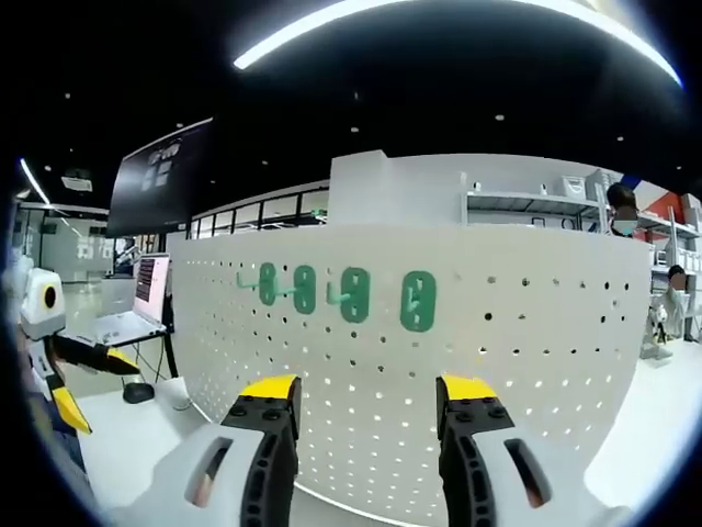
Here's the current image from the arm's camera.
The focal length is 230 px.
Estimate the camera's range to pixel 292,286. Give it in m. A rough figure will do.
0.2 m.

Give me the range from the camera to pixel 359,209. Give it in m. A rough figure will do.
2.8 m.

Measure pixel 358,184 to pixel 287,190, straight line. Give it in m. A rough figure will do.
1.8 m.

